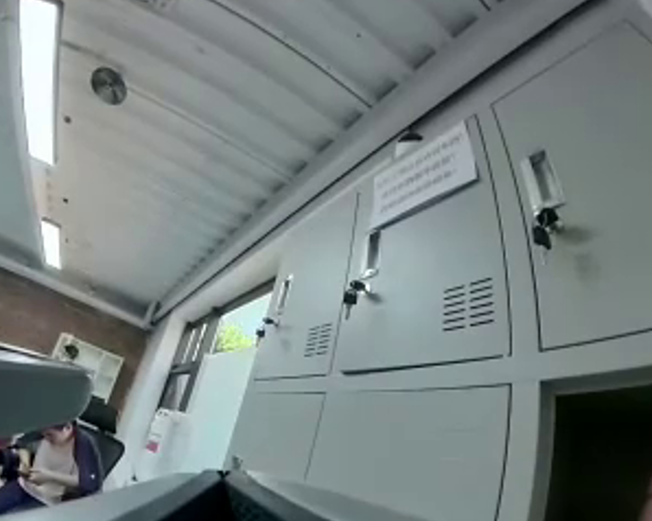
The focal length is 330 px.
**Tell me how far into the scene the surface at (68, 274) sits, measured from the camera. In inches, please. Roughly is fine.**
141 in.

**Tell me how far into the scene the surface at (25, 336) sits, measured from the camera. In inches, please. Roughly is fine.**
119 in.

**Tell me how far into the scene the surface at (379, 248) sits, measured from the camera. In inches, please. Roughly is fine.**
24 in.

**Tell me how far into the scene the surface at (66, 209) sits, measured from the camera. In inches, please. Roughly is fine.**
104 in.

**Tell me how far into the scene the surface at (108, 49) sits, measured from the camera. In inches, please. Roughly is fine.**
56 in.

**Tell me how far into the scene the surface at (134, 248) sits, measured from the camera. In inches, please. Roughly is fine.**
125 in.

